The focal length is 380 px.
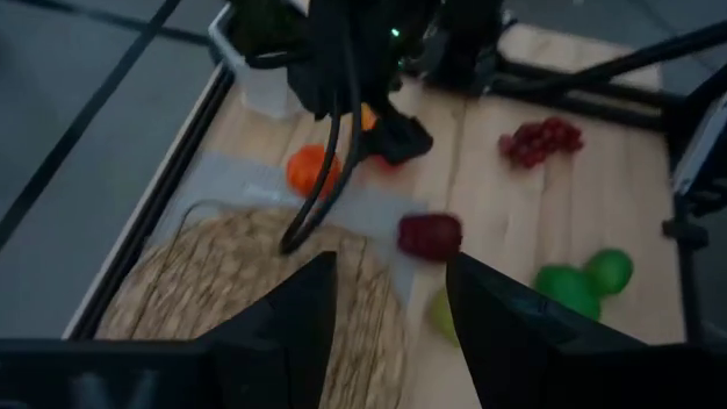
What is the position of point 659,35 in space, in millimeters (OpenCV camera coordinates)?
(1595, -912, 2014)

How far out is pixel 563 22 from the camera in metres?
2.03

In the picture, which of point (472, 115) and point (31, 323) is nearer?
point (472, 115)

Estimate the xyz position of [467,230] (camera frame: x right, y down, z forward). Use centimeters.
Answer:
(14.9, 3.8, 54.1)

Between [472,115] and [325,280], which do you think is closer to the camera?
[325,280]

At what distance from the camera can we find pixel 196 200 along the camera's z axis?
540mm

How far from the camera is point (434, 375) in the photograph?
1.497ft

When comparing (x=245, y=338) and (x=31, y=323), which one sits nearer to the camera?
(x=245, y=338)

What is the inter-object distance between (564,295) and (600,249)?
0.14 m

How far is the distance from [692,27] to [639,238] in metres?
2.29

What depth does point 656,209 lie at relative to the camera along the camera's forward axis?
22.54 inches

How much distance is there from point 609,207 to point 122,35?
2.16 m

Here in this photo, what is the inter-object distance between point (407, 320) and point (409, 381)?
7.3 centimetres

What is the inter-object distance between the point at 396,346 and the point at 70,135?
1.73 meters

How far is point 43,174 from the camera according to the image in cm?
146.2

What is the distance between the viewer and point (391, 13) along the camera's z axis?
0.773 ft

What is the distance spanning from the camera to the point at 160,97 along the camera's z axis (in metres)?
1.66

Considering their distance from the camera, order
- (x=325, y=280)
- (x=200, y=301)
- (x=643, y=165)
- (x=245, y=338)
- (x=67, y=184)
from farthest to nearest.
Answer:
(x=67, y=184) > (x=643, y=165) > (x=200, y=301) > (x=325, y=280) > (x=245, y=338)

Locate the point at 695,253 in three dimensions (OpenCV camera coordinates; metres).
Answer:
(0.484, 0.072, 0.543)

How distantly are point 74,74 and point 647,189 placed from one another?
7.067 feet

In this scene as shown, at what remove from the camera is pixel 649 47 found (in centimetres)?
52.6

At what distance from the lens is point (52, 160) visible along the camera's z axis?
4.898 ft

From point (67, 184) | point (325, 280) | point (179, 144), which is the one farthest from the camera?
point (67, 184)
